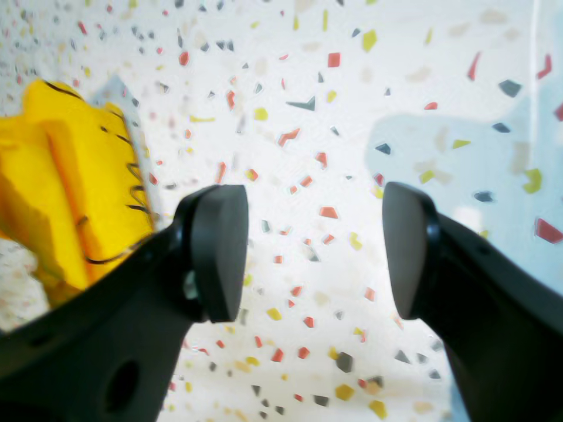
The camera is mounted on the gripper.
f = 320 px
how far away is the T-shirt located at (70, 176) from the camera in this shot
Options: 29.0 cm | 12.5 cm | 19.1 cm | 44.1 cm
29.0 cm
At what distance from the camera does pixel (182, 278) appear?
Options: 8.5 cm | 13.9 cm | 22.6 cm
8.5 cm
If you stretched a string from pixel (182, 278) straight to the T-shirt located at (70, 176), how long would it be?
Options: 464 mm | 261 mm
261 mm
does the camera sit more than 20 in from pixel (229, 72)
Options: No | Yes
No
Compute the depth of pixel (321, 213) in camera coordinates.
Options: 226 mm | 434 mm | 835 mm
226 mm
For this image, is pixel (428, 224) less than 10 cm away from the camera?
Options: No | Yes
Yes
